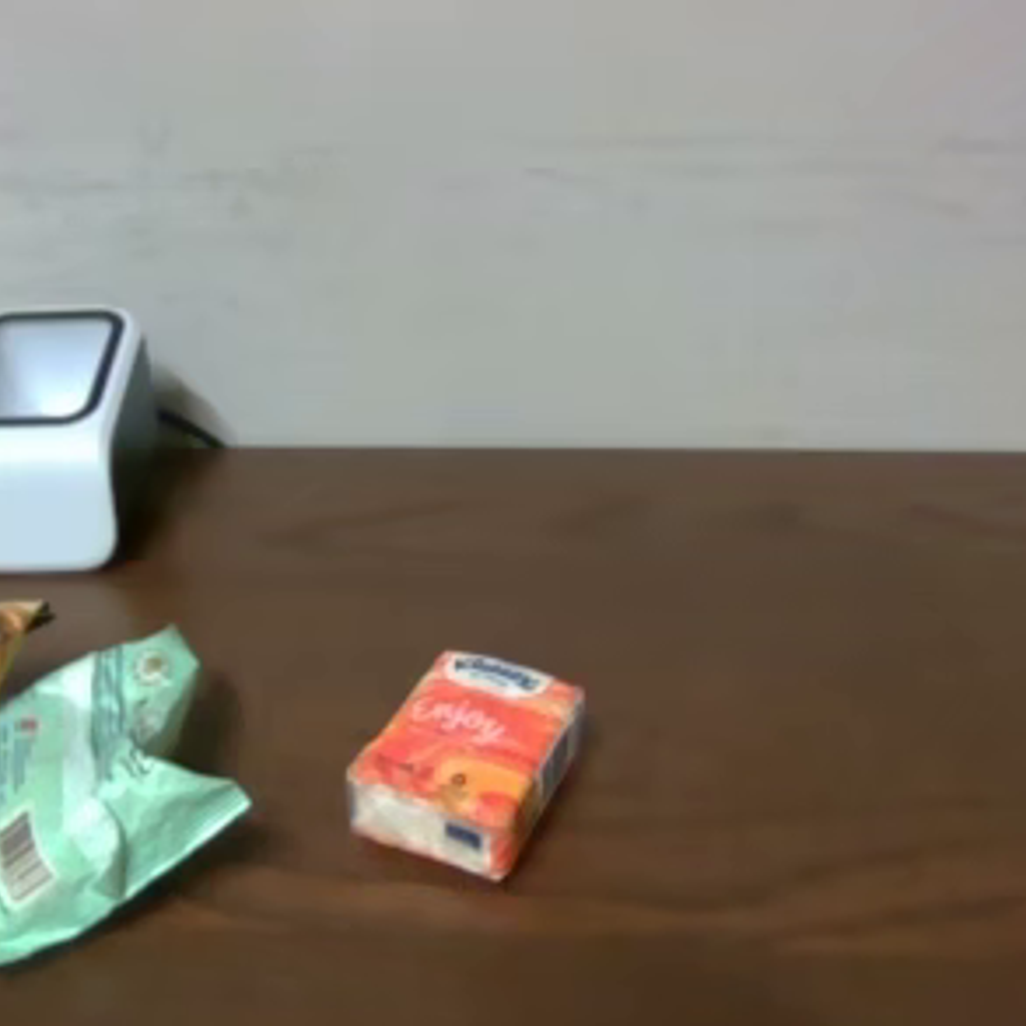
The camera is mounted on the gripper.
- estimated 3D distance, the scanner at (33,435) to the orange carton at (470,761): 26 centimetres
- object width the orange carton: 5 centimetres
- shallower of the orange carton and the scanner: the orange carton
